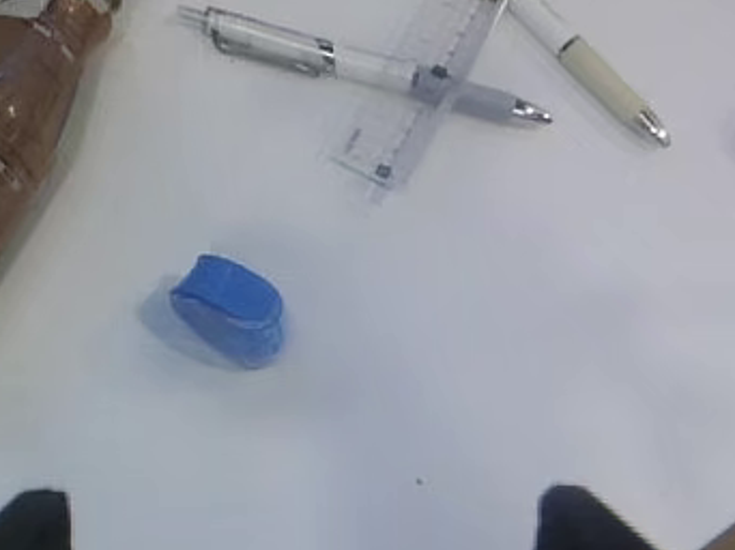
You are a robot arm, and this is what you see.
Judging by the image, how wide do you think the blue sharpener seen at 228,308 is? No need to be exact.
around 4 cm
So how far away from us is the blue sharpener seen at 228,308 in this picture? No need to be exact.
around 33 cm
